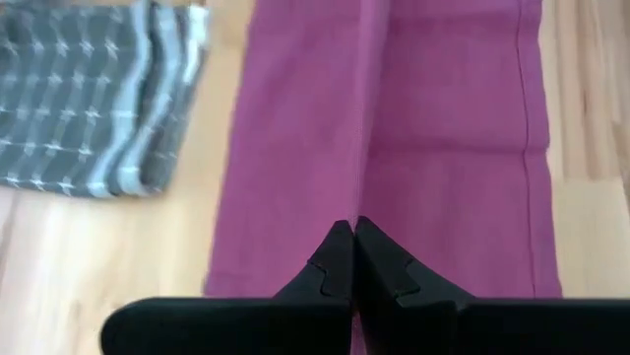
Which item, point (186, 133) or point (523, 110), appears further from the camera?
point (186, 133)

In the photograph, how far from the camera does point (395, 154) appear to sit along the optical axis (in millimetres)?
224

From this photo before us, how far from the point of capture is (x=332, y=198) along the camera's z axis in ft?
0.749

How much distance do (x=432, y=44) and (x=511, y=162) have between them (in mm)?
103

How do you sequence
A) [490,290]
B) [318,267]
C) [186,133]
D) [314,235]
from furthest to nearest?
1. [186,133]
2. [314,235]
3. [490,290]
4. [318,267]

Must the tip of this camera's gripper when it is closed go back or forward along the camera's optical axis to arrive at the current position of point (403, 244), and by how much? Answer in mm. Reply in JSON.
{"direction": "forward", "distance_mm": 98}

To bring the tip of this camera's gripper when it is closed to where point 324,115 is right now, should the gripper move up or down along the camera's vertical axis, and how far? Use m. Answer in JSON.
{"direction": "up", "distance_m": 0.069}

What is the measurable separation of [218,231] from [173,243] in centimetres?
3.9

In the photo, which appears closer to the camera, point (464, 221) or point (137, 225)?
point (464, 221)

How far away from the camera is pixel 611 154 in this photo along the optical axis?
0.663 ft

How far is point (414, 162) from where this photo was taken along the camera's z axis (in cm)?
22.0

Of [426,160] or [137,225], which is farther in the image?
[137,225]

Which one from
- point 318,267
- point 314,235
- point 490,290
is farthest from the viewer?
point 314,235

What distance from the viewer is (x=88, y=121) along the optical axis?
28.5 centimetres

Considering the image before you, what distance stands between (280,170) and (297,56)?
0.317 feet

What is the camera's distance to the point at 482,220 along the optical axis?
0.660ft

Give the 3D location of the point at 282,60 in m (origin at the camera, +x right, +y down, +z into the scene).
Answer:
(-0.030, -0.100, 0.265)

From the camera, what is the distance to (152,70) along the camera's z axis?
0.925 feet

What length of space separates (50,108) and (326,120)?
269mm

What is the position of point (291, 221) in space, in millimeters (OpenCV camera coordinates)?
(-19, 30, 234)

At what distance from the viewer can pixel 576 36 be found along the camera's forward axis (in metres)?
0.225

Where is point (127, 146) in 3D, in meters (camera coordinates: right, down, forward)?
(-0.156, -0.028, 0.260)

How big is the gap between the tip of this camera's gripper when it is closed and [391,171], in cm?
12.2

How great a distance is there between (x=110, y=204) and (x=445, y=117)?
0.281 metres

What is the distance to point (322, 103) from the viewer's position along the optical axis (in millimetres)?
248

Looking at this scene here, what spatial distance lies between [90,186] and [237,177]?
121 millimetres

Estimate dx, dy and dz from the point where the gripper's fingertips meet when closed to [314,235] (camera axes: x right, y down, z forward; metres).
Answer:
(-0.012, 0.020, 0.118)
